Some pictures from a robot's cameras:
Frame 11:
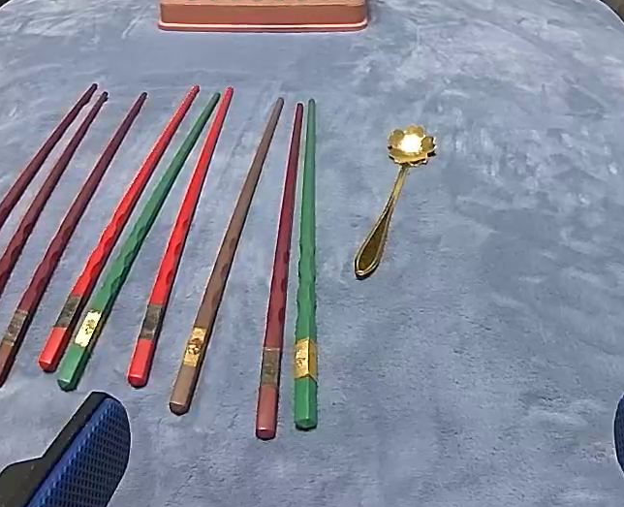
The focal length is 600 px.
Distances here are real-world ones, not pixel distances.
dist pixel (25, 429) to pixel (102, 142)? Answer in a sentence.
Taking depth into account, pixel (25, 429) and pixel (102, 142) are 20.4 cm apart.
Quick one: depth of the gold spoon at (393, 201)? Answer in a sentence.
The gold spoon at (393, 201) is at a depth of 32.3 cm.
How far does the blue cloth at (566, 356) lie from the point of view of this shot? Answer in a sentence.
The distance between the lens and the blue cloth at (566, 356) is 24.7 cm.
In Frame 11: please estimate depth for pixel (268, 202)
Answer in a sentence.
The distance from the camera to pixel (268, 202) is 32.4 cm.
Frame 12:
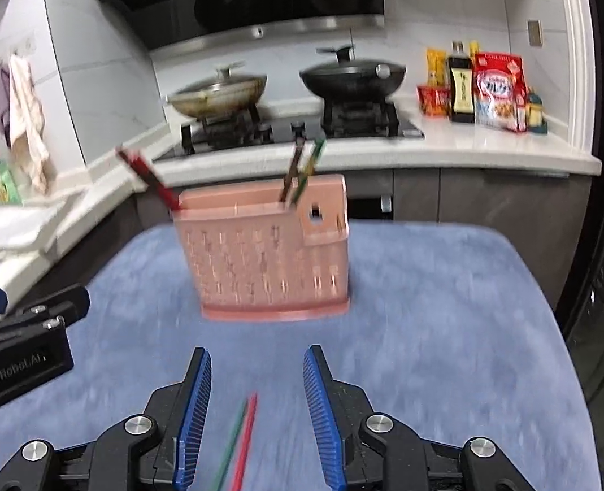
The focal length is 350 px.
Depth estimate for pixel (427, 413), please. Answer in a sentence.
Seen from the camera, pixel (427, 413) lies at a depth of 28.1 cm.
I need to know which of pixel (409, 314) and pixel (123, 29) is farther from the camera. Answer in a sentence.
Ranking pixel (409, 314) and pixel (123, 29) by depth, the farther comes out as pixel (123, 29).
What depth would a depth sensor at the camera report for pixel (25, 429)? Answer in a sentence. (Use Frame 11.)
The depth of pixel (25, 429) is 22.0 cm.
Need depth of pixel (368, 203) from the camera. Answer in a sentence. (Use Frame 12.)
Pixel (368, 203) sits 86.2 cm from the camera.
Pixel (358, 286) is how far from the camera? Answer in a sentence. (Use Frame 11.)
The camera is separated from pixel (358, 286) by 27.9 cm.
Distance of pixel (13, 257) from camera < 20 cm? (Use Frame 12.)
no
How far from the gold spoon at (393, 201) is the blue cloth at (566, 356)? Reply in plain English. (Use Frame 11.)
Straight-line distance, the blue cloth at (566, 356) to the gold spoon at (393, 201): 12.7 cm.
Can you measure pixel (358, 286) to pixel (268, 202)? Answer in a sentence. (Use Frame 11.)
The vector from pixel (358, 286) to pixel (268, 202) has a length of 7.6 cm.
